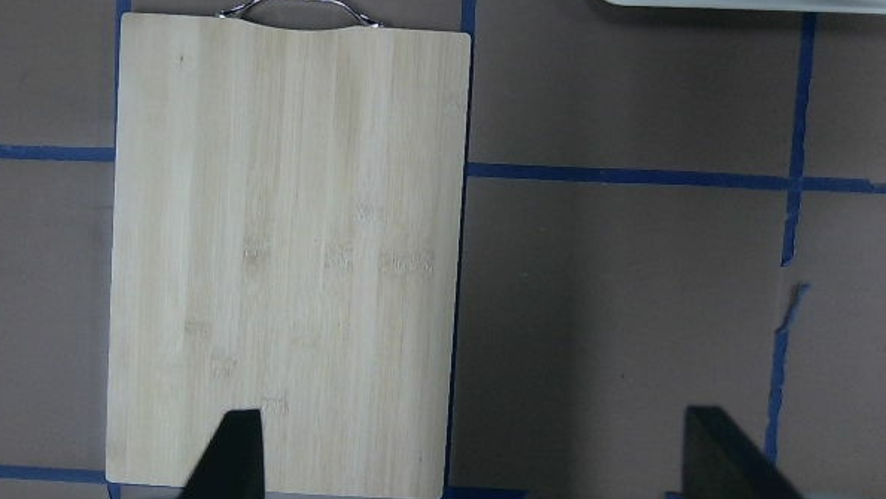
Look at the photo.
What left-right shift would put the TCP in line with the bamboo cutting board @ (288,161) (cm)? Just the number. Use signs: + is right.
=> -10.3
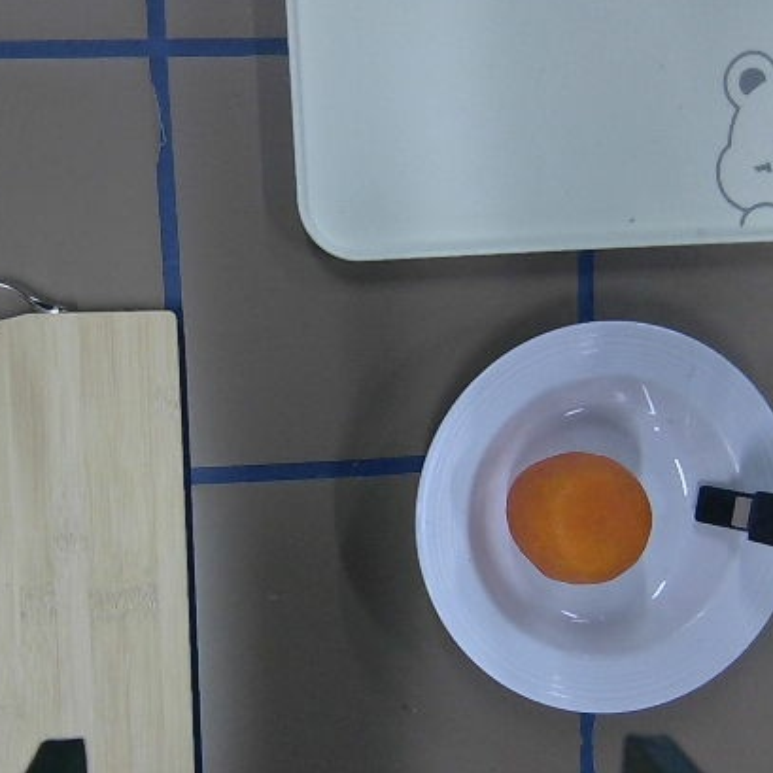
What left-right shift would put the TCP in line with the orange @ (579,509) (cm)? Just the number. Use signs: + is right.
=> 14.8
